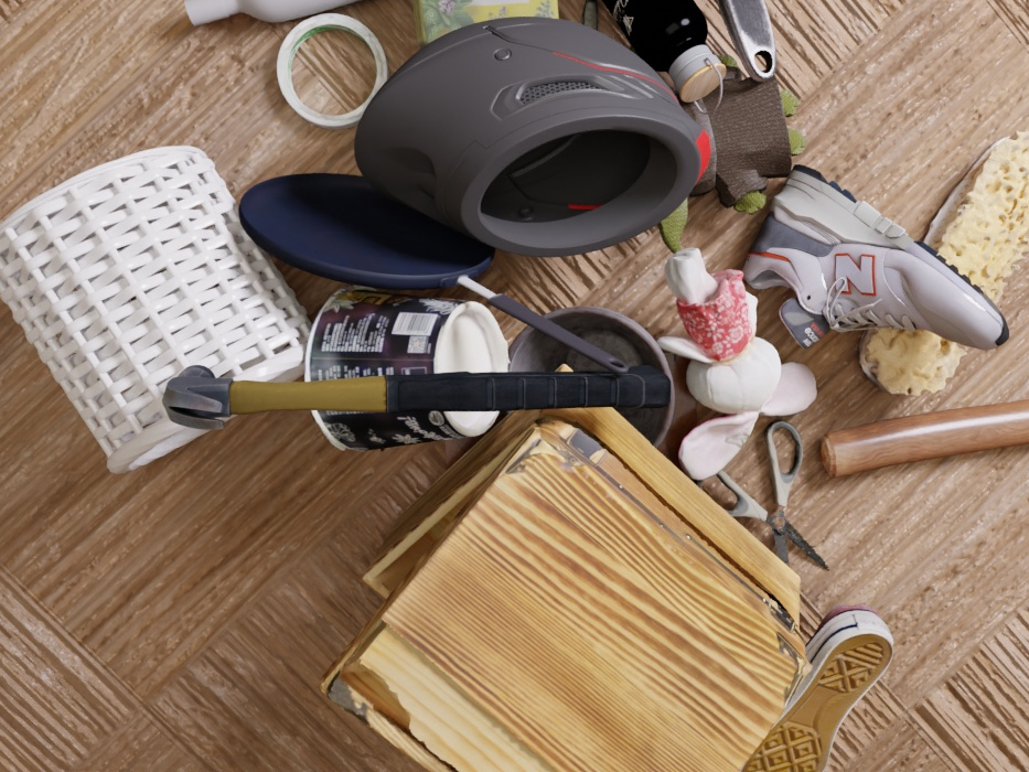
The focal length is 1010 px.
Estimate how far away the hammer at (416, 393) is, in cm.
67.9
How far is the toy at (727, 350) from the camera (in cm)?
86.6
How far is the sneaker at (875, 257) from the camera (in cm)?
86.1
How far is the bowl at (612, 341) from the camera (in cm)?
84.8
